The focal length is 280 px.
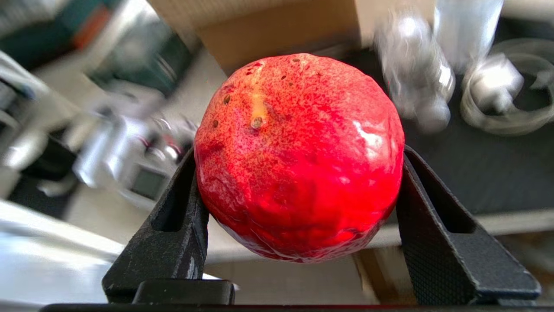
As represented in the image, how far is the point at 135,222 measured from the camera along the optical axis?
475mm

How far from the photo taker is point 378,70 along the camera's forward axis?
0.436 meters

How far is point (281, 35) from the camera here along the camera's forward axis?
1.673 feet

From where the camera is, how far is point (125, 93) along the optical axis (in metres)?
0.651

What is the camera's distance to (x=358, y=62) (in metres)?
0.462
